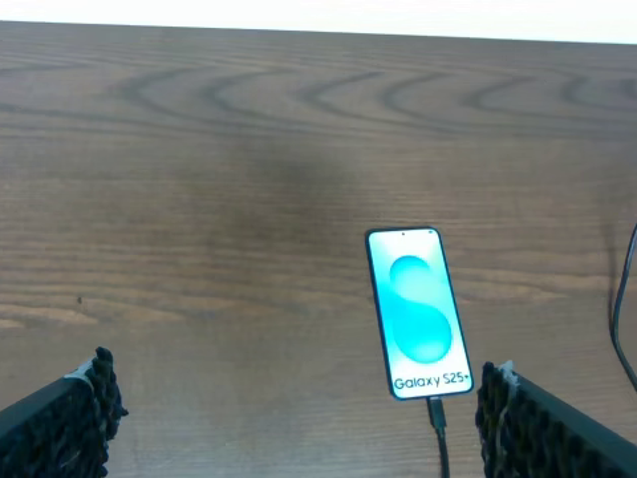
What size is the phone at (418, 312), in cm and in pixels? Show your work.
Actual size ≈ 15.6 cm
Edges: (404, 228), (433, 394)
Apparent size = √((433 − 404)² + (394 − 228)²) = 169 px
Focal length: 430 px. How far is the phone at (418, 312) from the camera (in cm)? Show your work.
Distance = focal length × actual size ÷ apparent size = 430 × 15.6 ÷ 169 = 39.7 cm
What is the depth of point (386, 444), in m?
0.358
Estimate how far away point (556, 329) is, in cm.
41.5
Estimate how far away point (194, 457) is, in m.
0.338
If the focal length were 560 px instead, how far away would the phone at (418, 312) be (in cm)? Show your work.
Distance = focal length × actual size ÷ apparent size = 560 × 15.6 ÷ 169 = 51.7 cm
